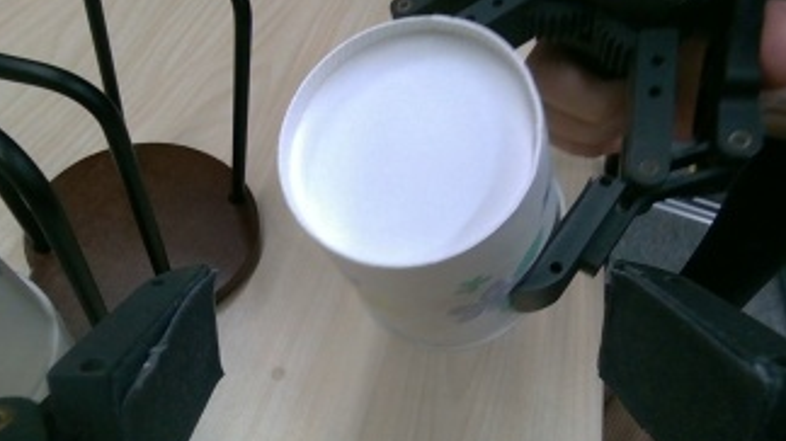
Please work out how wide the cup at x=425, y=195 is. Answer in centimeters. Roughly 4.9 cm.
